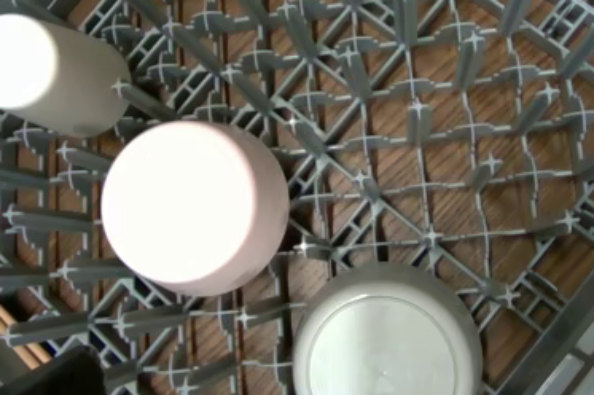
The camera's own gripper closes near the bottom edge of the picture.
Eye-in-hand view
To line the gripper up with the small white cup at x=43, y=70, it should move 182 millimetres left and 8 millimetres up.
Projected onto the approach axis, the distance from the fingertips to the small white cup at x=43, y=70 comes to 231 millimetres.
